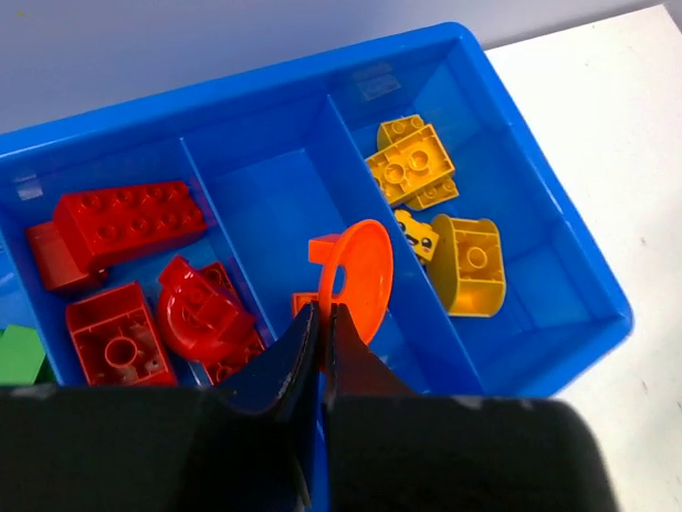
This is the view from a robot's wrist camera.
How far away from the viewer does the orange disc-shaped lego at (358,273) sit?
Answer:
17.6 cm
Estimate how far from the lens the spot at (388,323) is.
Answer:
27.2 cm
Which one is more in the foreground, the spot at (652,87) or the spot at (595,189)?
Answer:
the spot at (595,189)
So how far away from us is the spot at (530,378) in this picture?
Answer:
20.7 cm
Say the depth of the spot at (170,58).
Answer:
21.8 cm
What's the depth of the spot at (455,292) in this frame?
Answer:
24.6 cm
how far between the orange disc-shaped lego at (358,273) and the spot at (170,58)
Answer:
14.8 cm
